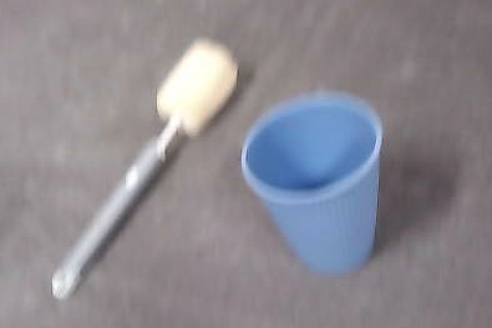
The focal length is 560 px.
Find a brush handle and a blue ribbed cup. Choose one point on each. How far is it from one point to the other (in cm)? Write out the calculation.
Brush handle: pixel (148, 162), depth ~ 50.9 cm
Blue ribbed cup: pixel (312, 150), depth ~ 38.1 cm
Offset in the image plane ~ 12.1 cm
Depth offset = 50.9 - 38.1 = 12.8 cm
Distance = sqrt(offset in the image plane**2 + depth offset**2) = sqrt(12.1**2 + 12.8**2) = 17.6 cm
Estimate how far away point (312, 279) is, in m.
0.41
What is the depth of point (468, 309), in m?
0.35
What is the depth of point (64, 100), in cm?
63.9
